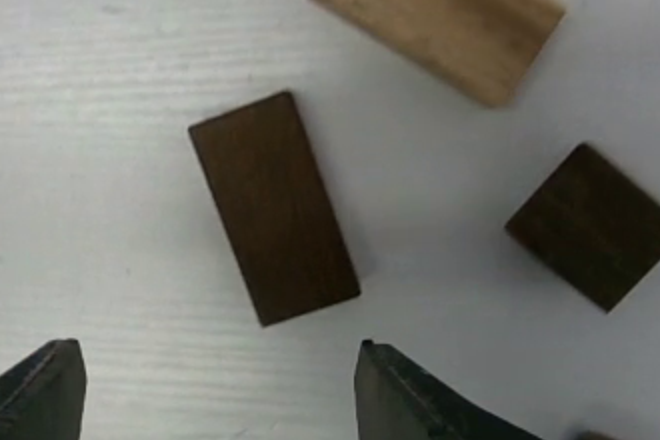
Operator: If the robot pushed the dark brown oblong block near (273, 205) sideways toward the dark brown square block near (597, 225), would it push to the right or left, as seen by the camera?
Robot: Right.
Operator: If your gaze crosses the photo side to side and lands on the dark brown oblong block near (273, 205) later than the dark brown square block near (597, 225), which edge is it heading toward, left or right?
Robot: Left.
